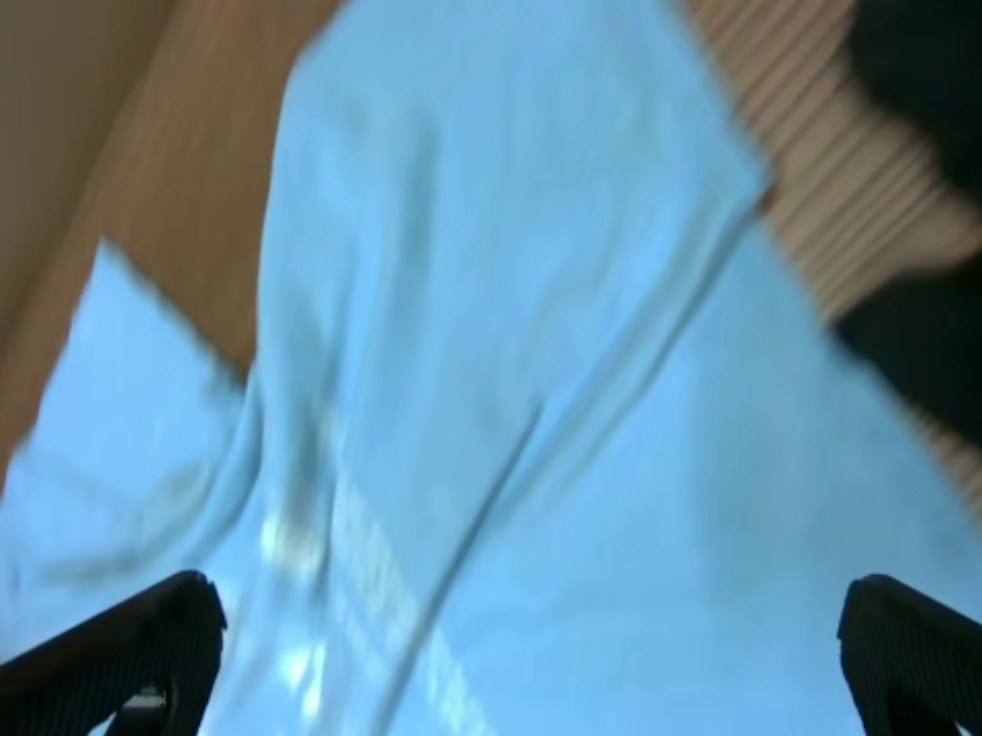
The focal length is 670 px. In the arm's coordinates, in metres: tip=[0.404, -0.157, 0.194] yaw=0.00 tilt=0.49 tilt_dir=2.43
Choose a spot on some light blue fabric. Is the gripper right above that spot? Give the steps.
Light blue fabric: at (539, 497)
Spot straight below the gripper: (710, 398)
Gap right in the picture ≈ -0.078 m
Gap up in the picture ≈ -0.054 m
Picture right, in the arm's axes = (cos(yaw), sin(yaw)) = (cos(0.00), sin(0.00)) = (1.000, 0.000)
Picture up, in the arm's axes = (-sin(yaw), cos(yaw)) = (0.000, 1.000)
Move = gap right × picture right + gap up × picture up = -0.078 × (1.000, 0.000) + (-0.054) × (0.000, 1.000) = (-0.078, -0.054) m
Goal = tip + move = (0.404, -0.157) + (-0.078, -0.054) = (0.326, -0.211) m
Length of the move = √((-0.078)² + (-0.054)²) = 0.095 m
Lined up (within 0.02 m)? 0.095 ≥ 0.02, so no
